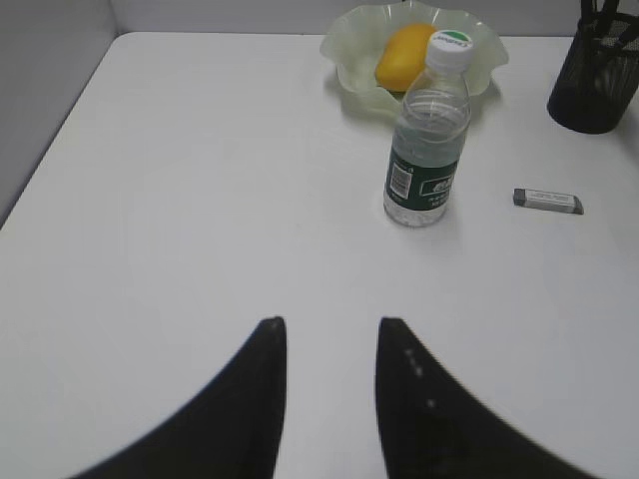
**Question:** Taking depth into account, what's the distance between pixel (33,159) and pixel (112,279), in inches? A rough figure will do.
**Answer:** Around 7 inches.

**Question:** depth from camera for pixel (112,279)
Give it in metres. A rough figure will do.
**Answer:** I'd say 0.42 metres.

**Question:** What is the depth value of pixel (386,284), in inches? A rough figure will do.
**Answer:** The camera is 16 inches from pixel (386,284).

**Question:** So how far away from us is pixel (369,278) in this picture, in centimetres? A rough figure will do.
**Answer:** The camera is 42 centimetres from pixel (369,278).

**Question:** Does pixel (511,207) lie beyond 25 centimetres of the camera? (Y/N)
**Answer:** Y

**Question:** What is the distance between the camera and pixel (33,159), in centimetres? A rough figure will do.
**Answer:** That's 50 centimetres.

